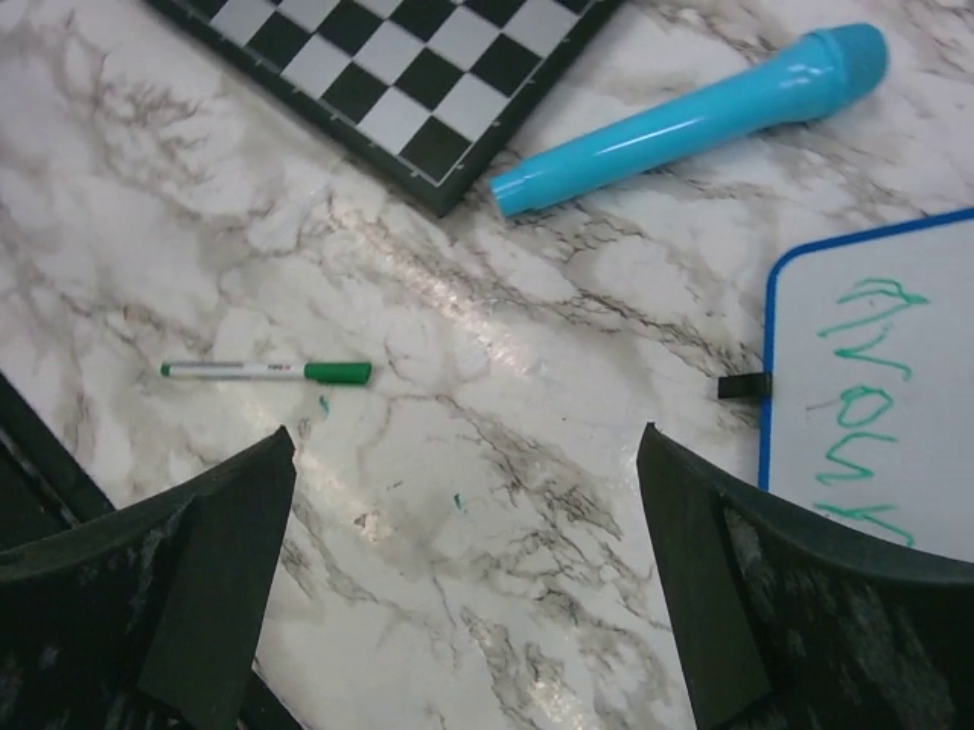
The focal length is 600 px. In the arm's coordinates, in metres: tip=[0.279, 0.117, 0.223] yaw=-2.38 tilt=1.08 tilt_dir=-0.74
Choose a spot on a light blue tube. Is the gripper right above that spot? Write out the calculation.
Light blue tube: pixel (833, 67)
Where the gripper would land: (525, 473)
Offset right in the picture ≈ 0.179 m
Offset up in the picture ≈ 0.217 m
Picture right, in the arm's axes = (cos(yaw), sin(yaw)) = (cos(-2.38), sin(-2.38)) = (-0.724, -0.690)
Picture up, in the arm's axes = (-sin(yaw), cos(yaw)) = (0.690, -0.724)
Move = offset right · picture right + offset up · picture up = 0.179 · (-0.724, -0.690) + 0.217 · (0.690, -0.724) = (0.020, -0.281) m
Target = tip + move = (0.279, 0.117) + (0.020, -0.281) = (0.299, -0.164) m
Length of the move = √(0.020² + (-0.281)²) = 0.282 m
Lined up (within 0.02 m)? 0.282 ≥ 0.02, so no
